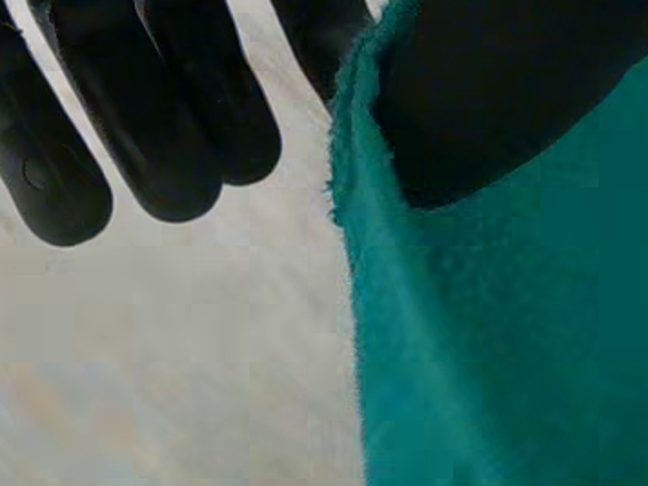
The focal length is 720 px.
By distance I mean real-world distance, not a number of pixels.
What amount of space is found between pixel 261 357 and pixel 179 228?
13.4cm

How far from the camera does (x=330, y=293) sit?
0.581m

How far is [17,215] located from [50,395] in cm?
16.8

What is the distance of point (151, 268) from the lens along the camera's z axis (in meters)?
0.596

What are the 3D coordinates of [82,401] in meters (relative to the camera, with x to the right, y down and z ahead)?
(-0.193, 0.127, 0.559)

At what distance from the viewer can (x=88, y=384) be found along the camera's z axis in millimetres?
564

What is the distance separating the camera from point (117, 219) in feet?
2.011

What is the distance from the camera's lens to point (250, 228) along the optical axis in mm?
604

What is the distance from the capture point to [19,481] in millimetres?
540

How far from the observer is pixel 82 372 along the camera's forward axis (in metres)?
0.567

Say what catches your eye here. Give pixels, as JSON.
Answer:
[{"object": "towel", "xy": [614, 417]}]

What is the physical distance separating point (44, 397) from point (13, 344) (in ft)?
0.180

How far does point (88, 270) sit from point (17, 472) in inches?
6.72

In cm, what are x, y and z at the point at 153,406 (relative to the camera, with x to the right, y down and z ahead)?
(-13.4, 12.9, 55.6)

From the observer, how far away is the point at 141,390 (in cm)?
56.1
